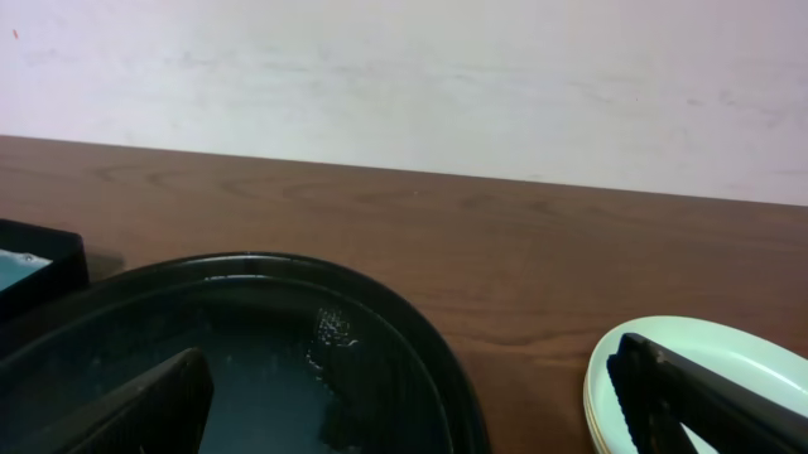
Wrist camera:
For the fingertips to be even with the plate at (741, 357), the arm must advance 0.153 m.
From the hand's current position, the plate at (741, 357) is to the right.
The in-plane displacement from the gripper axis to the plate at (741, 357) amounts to 0.242 m to the right and 0.134 m down.
